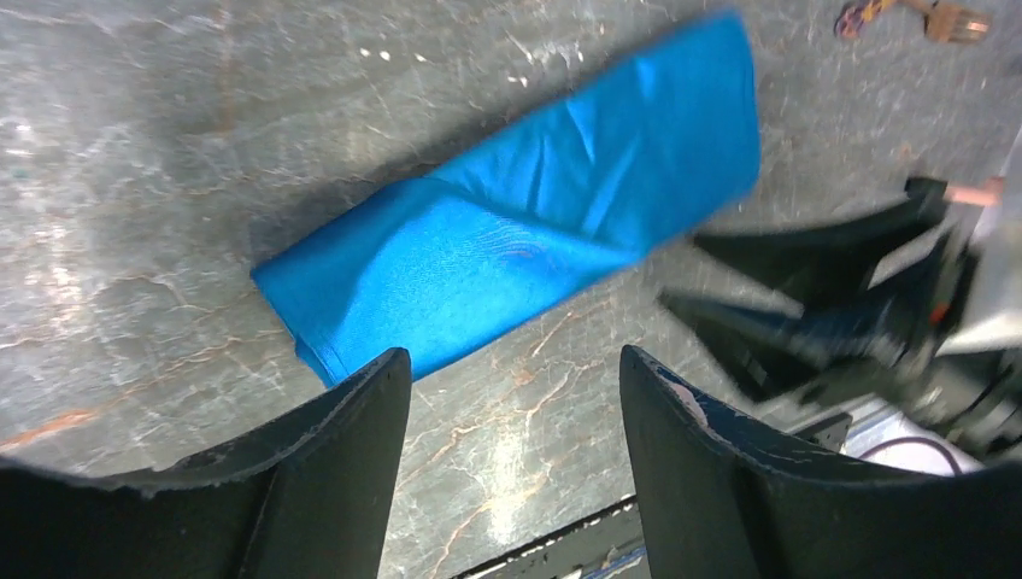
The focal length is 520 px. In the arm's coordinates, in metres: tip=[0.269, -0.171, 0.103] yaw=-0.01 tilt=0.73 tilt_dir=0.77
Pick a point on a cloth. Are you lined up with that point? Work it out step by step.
Cloth: at (474, 244)
Where the gripper would land if it went straight down: (413, 277)
Error right in the picture ≈ 0.028 m
Error up in the picture ≈ 0.009 m
Picture right, in the arm's axes = (cos(yaw), sin(yaw)) = (cos(-0.01), sin(-0.01)) = (1.000, -0.010)
Picture up, in the arm's axes = (-sin(yaw), cos(yaw)) = (0.010, 1.000)
Move = error right * picture right + error up * picture up = 0.028 * (1.000, -0.010) + 0.009 * (0.010, 1.000) = (0.028, 0.009) m
Goal = tip + move = (0.269, -0.171) + (0.028, 0.009) = (0.297, -0.162) m
Length of the move = sqrt(0.028^2 + 0.009^2) = 0.029 m
Lined up (within 0.02 m)? 0.029 >= 0.02, so no
